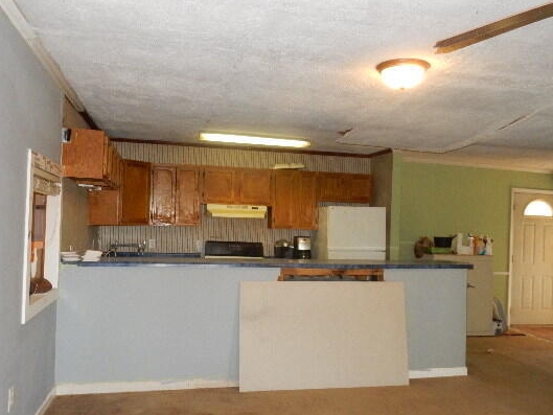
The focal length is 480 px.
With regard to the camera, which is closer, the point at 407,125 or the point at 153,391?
the point at 153,391

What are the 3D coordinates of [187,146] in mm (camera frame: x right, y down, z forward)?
(-1190, -810, 6497)

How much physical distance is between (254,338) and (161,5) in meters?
2.83

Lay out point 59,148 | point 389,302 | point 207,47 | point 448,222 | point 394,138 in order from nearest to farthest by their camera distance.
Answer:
point 207,47 → point 59,148 → point 389,302 → point 394,138 → point 448,222

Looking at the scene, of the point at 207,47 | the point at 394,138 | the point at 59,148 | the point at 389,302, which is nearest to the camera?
the point at 207,47

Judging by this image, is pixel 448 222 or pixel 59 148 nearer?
pixel 59 148

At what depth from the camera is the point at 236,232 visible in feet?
21.9

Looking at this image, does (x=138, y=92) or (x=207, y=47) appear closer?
(x=207, y=47)

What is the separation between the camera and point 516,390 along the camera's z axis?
4.39 m

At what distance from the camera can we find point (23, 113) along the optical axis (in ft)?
9.41

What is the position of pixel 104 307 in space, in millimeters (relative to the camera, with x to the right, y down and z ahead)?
(-1466, 853, 4084)

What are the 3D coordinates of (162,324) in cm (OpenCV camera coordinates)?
(-99, 102, 418)

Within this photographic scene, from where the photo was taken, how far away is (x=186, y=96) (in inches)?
161

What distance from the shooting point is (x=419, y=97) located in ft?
13.0

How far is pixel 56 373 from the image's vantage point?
13.0 feet

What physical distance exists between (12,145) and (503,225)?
714cm

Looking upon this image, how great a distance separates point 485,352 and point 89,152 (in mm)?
4995

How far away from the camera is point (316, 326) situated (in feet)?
14.3

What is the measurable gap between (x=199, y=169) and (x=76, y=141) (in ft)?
7.89

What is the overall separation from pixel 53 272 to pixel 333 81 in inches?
105

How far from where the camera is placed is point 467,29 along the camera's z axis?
2.65 m

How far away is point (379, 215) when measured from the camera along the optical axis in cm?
630

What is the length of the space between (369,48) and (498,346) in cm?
482
